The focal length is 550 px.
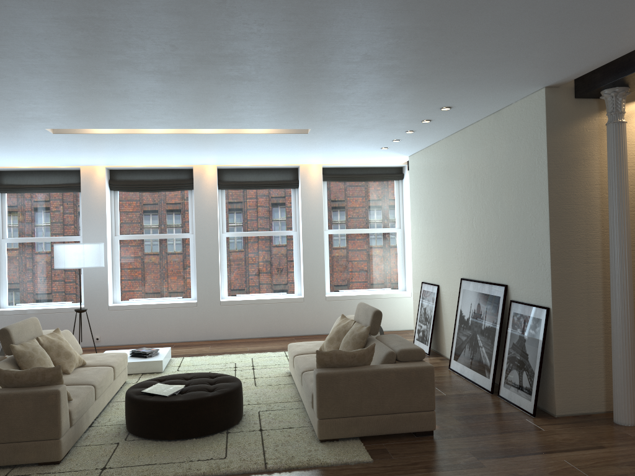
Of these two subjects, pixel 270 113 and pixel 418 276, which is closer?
pixel 270 113

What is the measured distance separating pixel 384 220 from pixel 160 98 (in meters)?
6.01

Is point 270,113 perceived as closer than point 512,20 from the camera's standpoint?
No

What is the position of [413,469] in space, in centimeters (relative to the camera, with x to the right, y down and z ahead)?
(69, 166, 393)

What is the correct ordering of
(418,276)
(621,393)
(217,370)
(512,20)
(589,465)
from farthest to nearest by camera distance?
(418,276), (217,370), (621,393), (589,465), (512,20)

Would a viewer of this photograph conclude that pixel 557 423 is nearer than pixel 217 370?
Yes

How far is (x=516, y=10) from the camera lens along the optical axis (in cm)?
328

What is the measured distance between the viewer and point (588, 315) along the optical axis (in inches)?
198

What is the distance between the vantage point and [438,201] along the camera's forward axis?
7.70 m

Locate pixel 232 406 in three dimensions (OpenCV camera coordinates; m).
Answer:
(-0.75, 1.49, 4.86)

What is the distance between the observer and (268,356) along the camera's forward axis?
793cm

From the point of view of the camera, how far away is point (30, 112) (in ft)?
17.7

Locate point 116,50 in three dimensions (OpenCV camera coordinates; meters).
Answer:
(-1.38, -1.28, 3.76)

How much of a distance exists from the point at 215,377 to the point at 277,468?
161 centimetres

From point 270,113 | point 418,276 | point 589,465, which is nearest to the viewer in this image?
point 589,465

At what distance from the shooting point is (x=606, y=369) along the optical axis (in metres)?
5.05

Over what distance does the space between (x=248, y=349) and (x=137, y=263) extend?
8.73 ft

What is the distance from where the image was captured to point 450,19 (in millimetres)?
3393

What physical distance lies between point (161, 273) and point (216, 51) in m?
6.46

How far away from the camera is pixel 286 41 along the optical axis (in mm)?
3680

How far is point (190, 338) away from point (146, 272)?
4.64 ft

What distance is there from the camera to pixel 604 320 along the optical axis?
5053 millimetres

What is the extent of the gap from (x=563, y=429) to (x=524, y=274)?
148 centimetres
